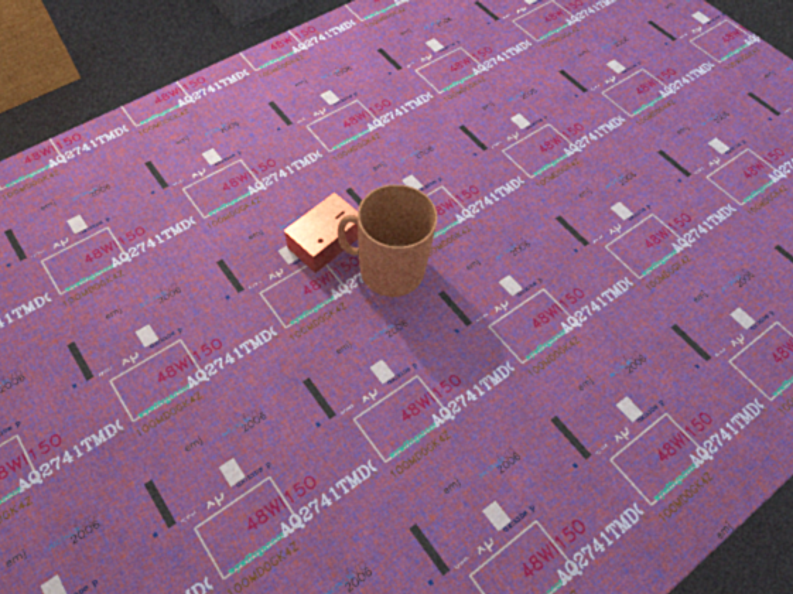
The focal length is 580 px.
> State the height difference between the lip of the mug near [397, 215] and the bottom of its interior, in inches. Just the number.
5
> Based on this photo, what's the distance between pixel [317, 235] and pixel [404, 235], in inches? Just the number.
5
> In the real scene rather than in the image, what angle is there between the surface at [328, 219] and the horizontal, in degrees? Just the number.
1
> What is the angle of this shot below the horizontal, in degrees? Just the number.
60
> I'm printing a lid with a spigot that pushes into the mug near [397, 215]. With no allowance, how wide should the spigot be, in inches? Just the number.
4
